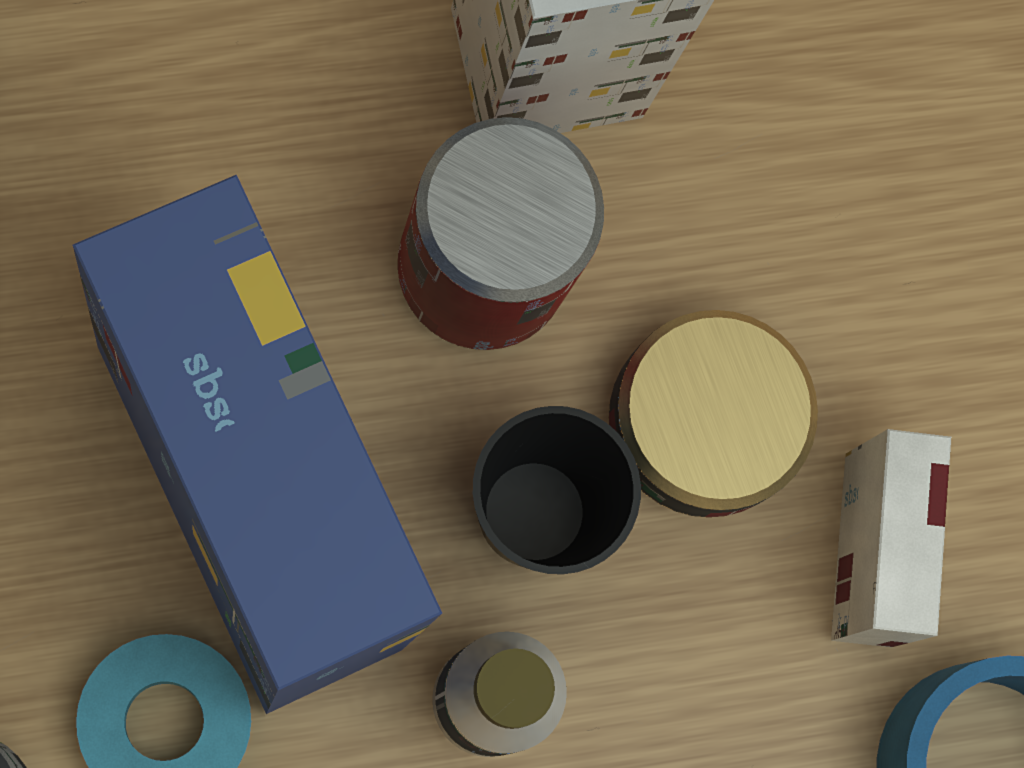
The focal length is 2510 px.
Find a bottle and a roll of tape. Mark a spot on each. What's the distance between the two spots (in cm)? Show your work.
Bottle: at (499, 695), depth ≈ 95.5 cm
Roll of tape: at (151, 670), depth ≈ 101.9 cm
Difference in the image plane ≈ 14.2 cm
Depth difference = 101.9 − 95.5 = 6.4 cm
Distance = √(difference in the image plane² + depth difference²) = √(14.2² + 6.4²) = 15.6 cm
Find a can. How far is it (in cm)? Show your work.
Location: (499, 232)
Edges: (419, 181), (573, 284)
Span in the image = √((573 − 419)² + (284 − 181)²) = 185 px
Actual span ≈ 7.2 cm
Depth = focal length × actual span / span in the image = 2510 × 7.2 / 185 = 97.7 cm
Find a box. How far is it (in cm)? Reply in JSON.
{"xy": [891, 539], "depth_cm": 101.0}
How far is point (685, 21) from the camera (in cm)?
96.4
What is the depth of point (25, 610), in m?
1.036
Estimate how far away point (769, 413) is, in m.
1.051
